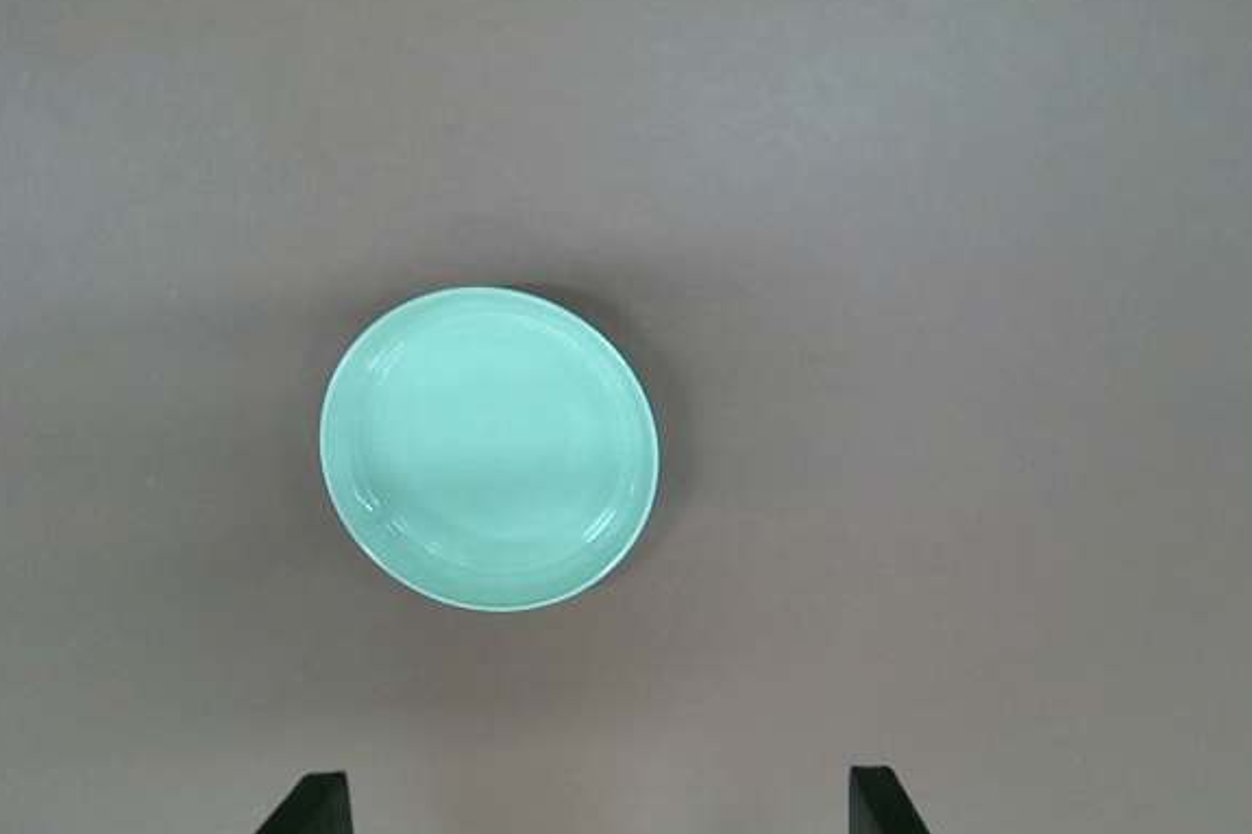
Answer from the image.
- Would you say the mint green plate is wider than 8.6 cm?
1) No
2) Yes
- 2
